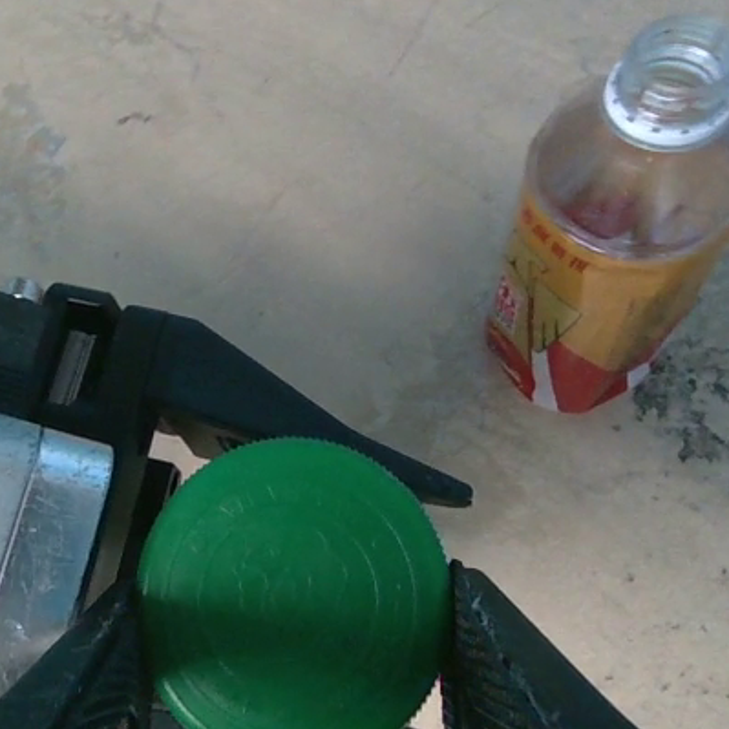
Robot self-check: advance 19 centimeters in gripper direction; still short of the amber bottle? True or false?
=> False.
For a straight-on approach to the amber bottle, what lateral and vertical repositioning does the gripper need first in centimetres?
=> Right: 9.3 centimeters; up: 1.0 centimeters.
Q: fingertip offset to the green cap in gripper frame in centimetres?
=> Left: 0.1 centimeters; up: 0.9 centimeters; back: 0.7 centimeters.
